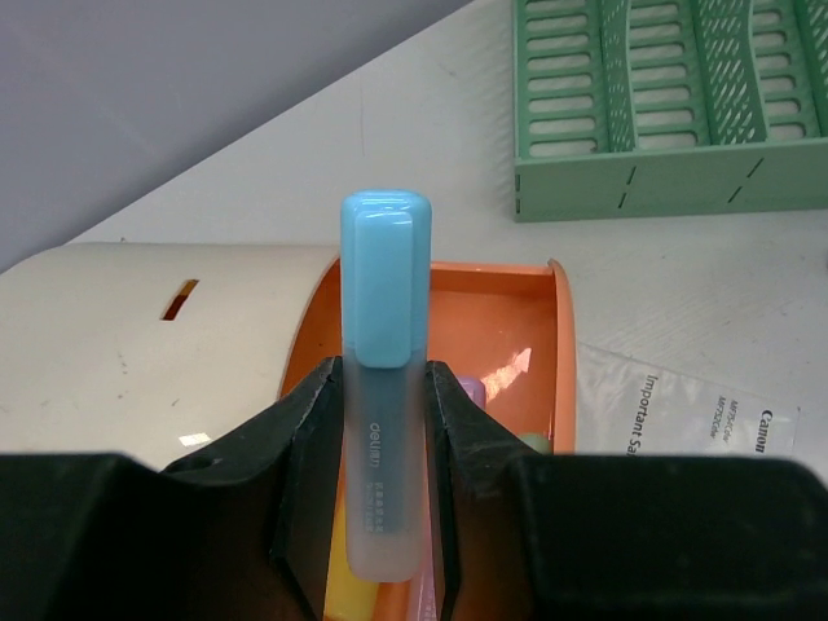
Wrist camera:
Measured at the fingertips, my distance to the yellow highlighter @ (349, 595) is 10.6 cm.
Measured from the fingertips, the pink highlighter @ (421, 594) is 10.1 cm away.
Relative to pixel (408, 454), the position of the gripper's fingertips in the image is higher.
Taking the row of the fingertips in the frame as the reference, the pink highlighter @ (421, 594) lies below it.
